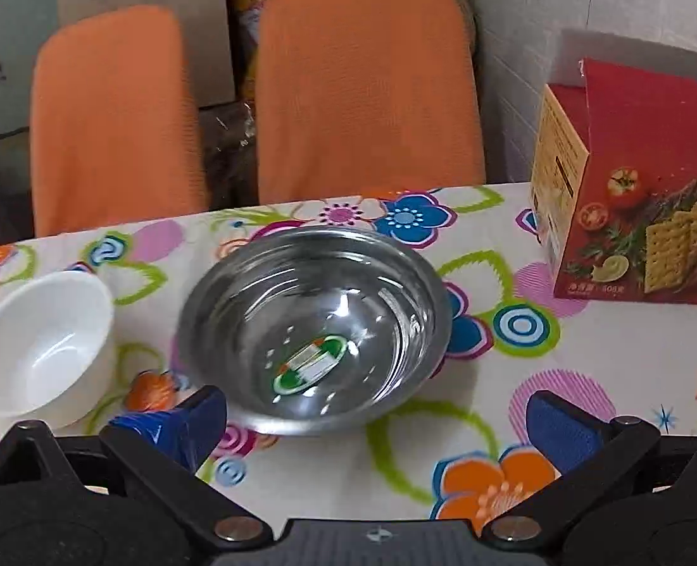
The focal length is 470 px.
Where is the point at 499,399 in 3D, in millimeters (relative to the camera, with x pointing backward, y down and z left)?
(-248, 65, -83)

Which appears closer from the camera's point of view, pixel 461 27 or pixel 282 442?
pixel 282 442

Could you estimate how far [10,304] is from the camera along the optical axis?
263 mm

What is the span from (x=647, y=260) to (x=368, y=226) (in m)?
0.211

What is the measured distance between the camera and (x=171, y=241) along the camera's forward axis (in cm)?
37.4

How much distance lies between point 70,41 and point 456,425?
2.831 ft

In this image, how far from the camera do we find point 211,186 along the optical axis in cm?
89.4

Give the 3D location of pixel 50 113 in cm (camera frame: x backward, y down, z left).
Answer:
(-70.6, -30.7, 55.4)

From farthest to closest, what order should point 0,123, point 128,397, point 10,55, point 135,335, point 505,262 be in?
point 0,123, point 10,55, point 505,262, point 135,335, point 128,397

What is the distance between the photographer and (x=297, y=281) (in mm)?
281

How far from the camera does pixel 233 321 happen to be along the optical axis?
0.868 feet

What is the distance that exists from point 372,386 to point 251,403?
0.207ft

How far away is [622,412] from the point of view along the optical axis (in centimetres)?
23.0

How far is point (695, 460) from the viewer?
6.4 centimetres

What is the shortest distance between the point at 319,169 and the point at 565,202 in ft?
1.855

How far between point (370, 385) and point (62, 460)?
0.188m

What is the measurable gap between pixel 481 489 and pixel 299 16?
0.732 metres

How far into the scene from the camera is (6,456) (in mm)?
66

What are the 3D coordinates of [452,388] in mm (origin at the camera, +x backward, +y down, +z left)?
(-256, 59, -58)

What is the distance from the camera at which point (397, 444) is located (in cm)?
23.3

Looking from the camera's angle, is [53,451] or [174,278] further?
[174,278]

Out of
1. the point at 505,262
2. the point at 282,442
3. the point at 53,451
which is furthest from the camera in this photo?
the point at 505,262

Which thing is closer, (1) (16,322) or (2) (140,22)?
(1) (16,322)
